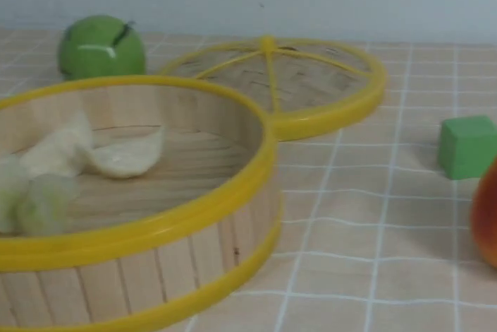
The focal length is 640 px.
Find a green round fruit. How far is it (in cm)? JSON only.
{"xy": [99, 47], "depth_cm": 54.0}
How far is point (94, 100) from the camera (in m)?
0.458
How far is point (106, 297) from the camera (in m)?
0.328
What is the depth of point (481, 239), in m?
0.367
